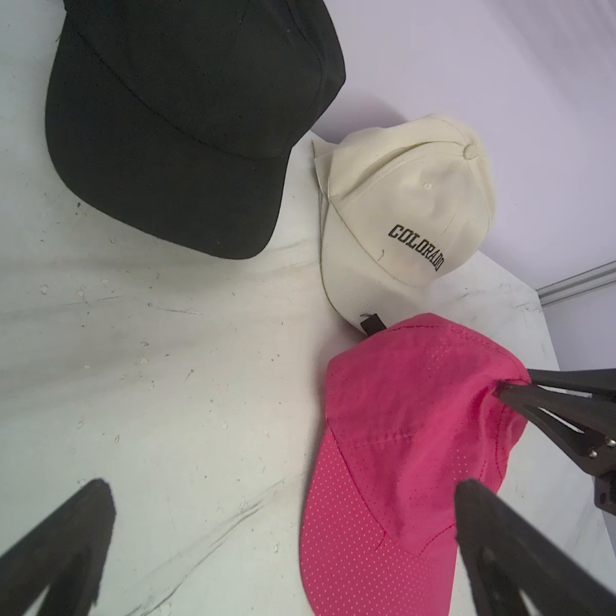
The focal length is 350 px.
From the fingertips, how far forward (along the gripper axis) is the black cap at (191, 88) in cm? Number only. Answer: 20.1
Is the arm lined up on the black cap, give or take 5 centimetres? (yes/no) Answer: no
